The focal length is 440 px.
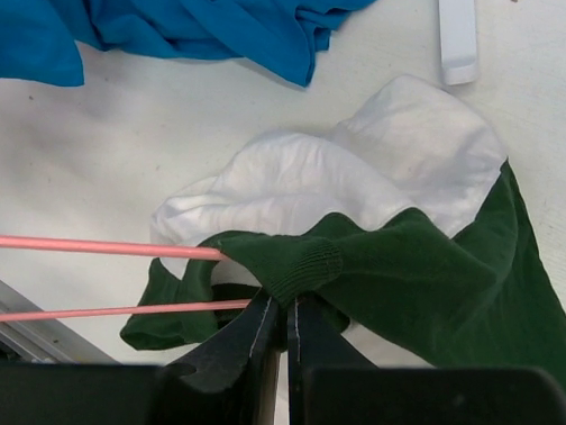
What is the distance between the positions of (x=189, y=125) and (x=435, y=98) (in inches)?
9.91

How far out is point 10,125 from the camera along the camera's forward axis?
54.9cm

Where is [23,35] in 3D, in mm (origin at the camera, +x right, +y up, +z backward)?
(-205, 139, -364)

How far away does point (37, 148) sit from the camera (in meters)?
0.533

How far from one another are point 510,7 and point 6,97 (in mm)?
565

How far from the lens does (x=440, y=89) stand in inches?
15.64

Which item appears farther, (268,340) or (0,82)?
(0,82)

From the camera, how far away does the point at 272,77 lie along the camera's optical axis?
45.0 centimetres

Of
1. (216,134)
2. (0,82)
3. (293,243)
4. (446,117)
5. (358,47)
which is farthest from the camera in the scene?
(0,82)

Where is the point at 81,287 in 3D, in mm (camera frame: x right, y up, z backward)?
(-222, -83, -492)

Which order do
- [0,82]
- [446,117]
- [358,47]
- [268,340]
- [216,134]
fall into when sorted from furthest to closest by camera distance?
[0,82] → [216,134] → [358,47] → [446,117] → [268,340]

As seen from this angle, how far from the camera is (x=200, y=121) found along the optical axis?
1.543 ft

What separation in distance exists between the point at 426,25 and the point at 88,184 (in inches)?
15.38

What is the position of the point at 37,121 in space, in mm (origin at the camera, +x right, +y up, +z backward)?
(-289, 106, -537)

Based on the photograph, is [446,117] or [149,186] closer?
[446,117]

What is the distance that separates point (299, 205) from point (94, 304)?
1.052 feet

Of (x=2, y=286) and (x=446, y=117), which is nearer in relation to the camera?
(x=446, y=117)

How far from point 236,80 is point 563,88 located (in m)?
0.303

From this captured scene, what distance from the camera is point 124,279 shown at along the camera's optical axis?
47.6cm

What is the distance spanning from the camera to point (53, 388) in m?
0.033

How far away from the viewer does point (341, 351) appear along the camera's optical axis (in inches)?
3.30

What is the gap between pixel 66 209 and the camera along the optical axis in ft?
1.674

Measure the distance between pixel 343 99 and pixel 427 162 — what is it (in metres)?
0.126
